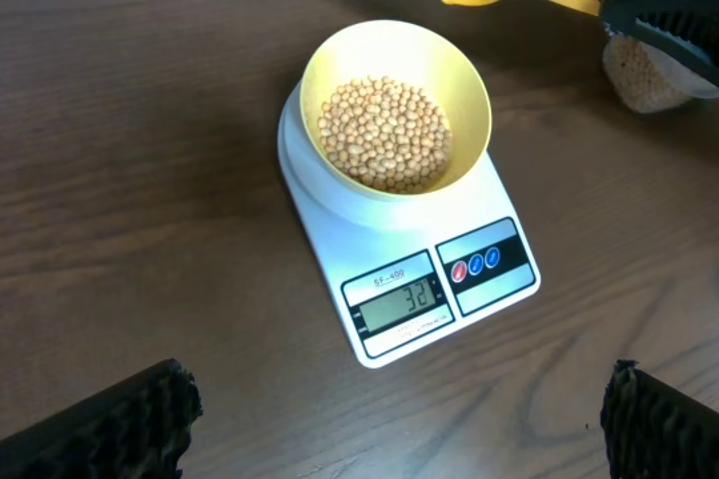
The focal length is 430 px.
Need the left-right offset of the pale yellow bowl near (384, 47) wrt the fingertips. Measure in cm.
left 1.3 cm
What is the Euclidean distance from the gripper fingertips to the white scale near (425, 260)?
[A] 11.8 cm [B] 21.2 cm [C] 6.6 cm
[B]
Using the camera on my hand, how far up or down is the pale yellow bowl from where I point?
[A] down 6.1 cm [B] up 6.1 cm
[B]
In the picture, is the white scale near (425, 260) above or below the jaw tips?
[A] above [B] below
[A]
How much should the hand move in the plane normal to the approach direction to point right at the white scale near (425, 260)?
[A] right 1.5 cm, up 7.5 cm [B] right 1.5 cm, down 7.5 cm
[B]
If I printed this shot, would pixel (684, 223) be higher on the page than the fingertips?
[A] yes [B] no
[A]
